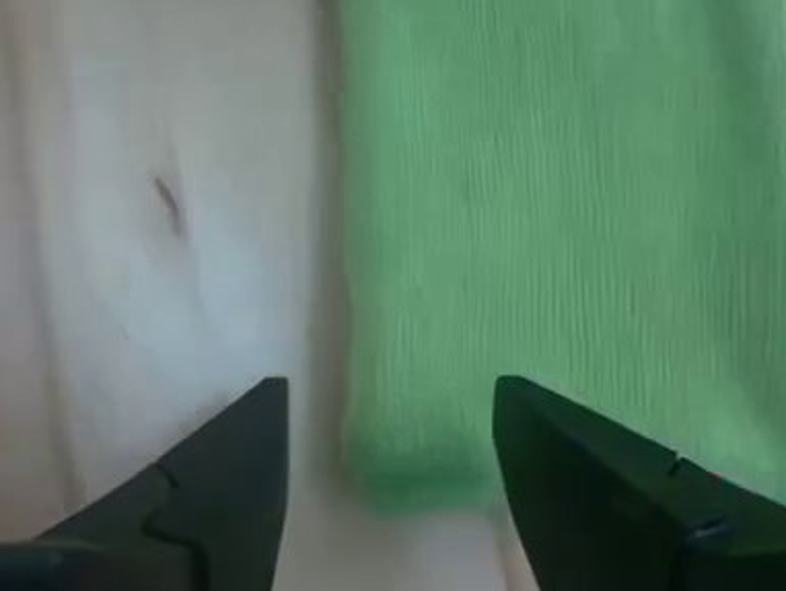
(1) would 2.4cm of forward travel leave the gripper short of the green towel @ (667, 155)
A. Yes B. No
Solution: A
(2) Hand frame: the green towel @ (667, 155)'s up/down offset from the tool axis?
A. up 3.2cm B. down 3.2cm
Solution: A
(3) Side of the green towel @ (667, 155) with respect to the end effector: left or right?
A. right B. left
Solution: A
